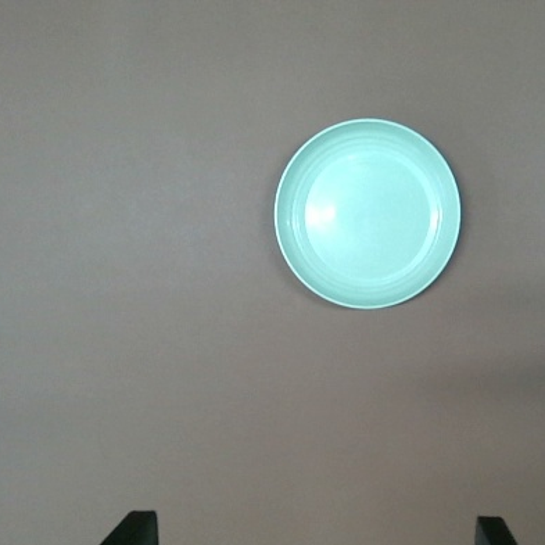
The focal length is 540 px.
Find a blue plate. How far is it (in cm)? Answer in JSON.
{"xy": [368, 193], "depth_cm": 59.1}
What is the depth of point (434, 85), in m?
0.575
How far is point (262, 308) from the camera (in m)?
0.621
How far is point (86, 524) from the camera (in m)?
0.674
